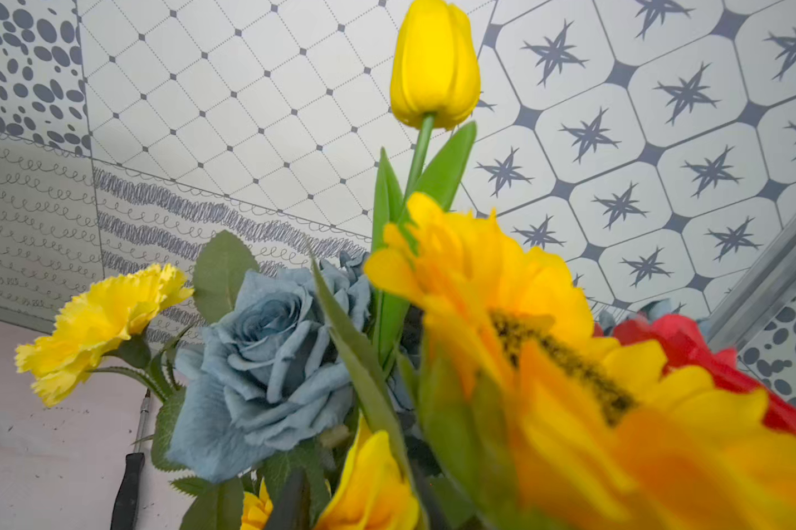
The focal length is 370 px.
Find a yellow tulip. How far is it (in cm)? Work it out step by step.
Location: (434, 63)
Opposite edges: (394, 60), (477, 63)
Apparent size = √((477 - 394)² + (63 - 60)²) = 83 px
Physical size ≈ 3.2 cm
Distance from the camera = focal length × physical size / apparent size = 370 × 3.2 / 83 = 14.3 cm
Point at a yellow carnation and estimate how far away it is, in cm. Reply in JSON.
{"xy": [98, 325], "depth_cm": 14.7}
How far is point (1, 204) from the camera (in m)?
0.504
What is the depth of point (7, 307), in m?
0.581
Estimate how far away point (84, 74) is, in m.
0.416
